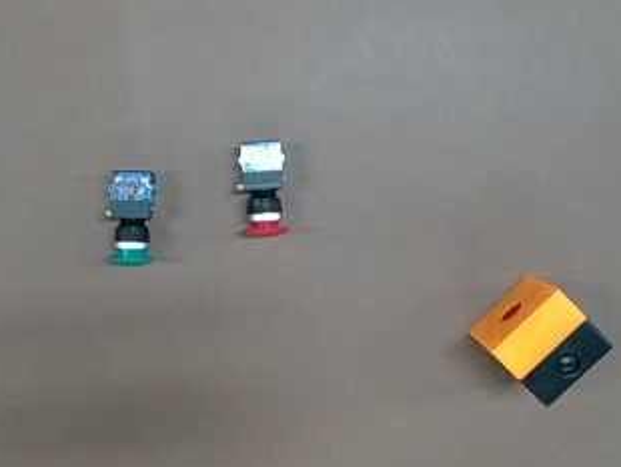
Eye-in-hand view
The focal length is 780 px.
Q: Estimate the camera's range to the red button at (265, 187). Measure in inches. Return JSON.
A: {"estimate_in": 25.4}
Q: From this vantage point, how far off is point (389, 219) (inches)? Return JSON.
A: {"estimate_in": 26.7}
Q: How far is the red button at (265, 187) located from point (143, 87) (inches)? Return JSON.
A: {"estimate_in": 5.4}
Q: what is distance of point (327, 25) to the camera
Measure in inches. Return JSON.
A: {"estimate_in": 25.9}
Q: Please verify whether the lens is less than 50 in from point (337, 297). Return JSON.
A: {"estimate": true}
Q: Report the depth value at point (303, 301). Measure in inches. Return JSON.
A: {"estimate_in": 26.8}
